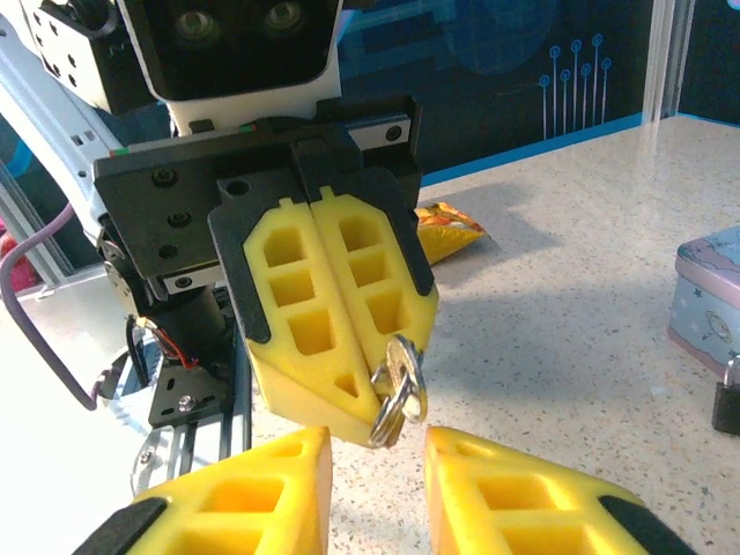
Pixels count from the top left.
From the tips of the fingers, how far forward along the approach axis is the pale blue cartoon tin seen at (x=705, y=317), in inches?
7 inches forward.
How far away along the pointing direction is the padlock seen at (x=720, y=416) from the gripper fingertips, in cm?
Looks like 14 centimetres.
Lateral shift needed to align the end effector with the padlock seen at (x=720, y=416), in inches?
Should be 8 inches right.
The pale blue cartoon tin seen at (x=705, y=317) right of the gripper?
Yes
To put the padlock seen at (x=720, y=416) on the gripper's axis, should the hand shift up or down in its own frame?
Move the gripper down.
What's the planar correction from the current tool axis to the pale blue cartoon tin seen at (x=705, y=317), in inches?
It's 9 inches right and 3 inches down.
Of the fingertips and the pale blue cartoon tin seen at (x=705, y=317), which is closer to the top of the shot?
The pale blue cartoon tin seen at (x=705, y=317) is closer to the top edge than the fingertips.
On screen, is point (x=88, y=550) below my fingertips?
Yes.
